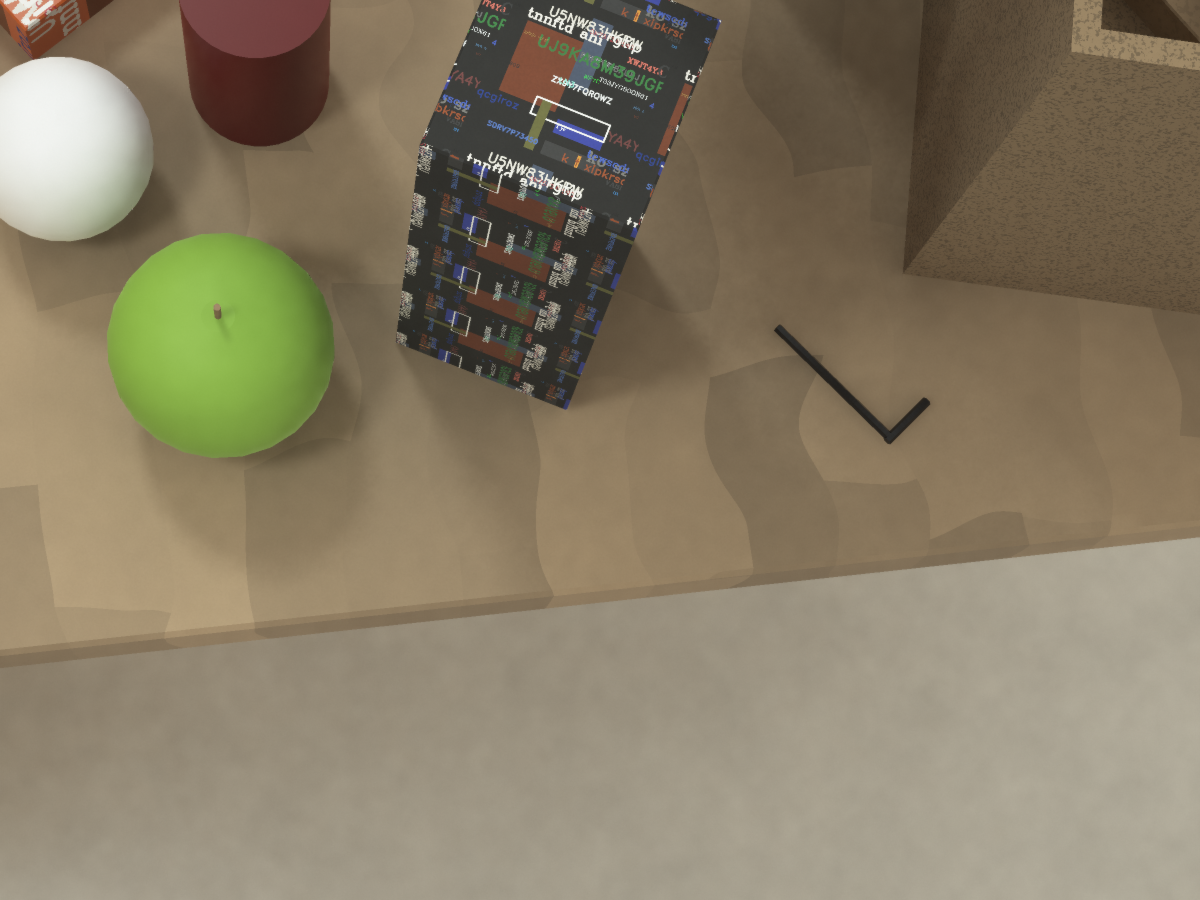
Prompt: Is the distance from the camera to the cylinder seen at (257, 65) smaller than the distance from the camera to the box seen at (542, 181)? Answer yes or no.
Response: No.

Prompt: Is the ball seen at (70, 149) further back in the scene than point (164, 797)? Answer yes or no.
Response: No.

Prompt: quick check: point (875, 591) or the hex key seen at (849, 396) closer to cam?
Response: The hex key seen at (849, 396).

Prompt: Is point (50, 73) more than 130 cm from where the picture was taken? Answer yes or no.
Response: No.

